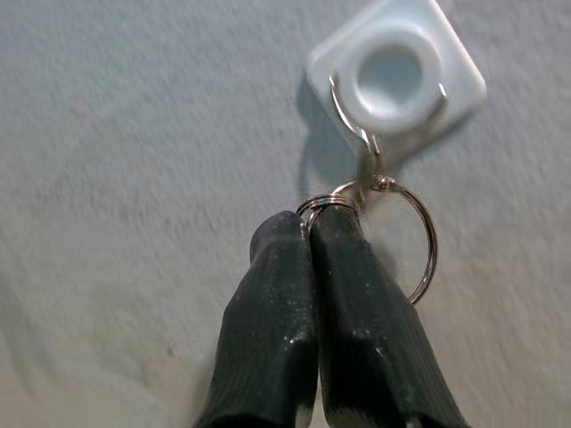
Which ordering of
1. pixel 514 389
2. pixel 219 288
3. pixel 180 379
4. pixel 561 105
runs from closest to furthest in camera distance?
1. pixel 561 105
2. pixel 514 389
3. pixel 219 288
4. pixel 180 379

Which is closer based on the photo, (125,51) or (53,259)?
(125,51)

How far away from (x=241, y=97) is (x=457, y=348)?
0.11 m

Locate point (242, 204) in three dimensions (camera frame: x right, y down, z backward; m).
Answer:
(-0.015, -0.002, -0.129)

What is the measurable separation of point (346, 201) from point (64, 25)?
0.12 metres

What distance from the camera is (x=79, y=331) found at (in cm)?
18.3

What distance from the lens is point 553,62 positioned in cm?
9.0

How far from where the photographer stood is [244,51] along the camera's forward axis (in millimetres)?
113

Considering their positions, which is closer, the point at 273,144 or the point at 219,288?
the point at 273,144

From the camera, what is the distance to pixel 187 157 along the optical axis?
134 mm

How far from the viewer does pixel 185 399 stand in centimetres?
17.0

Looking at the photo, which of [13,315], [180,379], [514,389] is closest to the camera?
[514,389]

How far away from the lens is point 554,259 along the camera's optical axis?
0.339ft

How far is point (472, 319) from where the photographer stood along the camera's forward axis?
0.375ft

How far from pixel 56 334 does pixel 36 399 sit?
57mm

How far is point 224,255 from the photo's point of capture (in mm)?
139

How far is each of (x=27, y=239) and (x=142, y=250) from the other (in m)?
0.07

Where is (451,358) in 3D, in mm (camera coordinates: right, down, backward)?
(55, 48, -118)

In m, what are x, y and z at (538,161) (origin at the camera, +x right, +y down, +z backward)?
(0.069, -0.014, -0.098)

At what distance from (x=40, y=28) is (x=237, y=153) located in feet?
0.32

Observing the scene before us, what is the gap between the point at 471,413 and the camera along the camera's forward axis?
12.0 centimetres

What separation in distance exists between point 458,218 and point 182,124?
98mm

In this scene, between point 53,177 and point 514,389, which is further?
point 53,177
